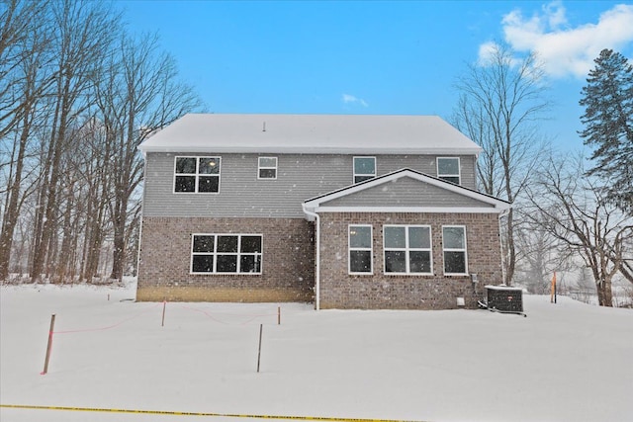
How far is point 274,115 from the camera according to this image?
18.3m

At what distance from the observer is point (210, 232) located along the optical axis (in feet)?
45.5

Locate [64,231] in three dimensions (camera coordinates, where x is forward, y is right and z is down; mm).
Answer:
(22891, -15682, 1294)

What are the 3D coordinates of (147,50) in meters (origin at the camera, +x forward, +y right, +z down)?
(26.00, -11.93, -11.34)

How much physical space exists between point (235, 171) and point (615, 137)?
19.6 metres

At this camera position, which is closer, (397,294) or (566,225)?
(397,294)

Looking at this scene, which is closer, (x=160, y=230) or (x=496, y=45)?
(x=160, y=230)

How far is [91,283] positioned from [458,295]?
20172 millimetres

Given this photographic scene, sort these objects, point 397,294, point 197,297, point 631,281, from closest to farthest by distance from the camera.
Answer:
point 397,294, point 197,297, point 631,281

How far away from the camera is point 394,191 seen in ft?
39.2

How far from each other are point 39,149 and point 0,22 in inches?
352

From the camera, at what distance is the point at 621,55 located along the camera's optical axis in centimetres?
1966

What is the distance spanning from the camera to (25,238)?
106 ft

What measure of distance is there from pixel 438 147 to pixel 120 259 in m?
20.2

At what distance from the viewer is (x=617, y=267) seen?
54.5 ft

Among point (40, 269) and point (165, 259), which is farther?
point (40, 269)

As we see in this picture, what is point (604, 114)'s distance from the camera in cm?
1986

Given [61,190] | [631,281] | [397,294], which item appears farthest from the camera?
[61,190]

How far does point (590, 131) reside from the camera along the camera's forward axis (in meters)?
20.3

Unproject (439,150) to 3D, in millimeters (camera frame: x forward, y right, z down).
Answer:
(14508, 4862, -2382)

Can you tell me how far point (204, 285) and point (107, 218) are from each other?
15.0 meters

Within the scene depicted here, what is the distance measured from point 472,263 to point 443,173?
440cm

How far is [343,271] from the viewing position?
11367 mm
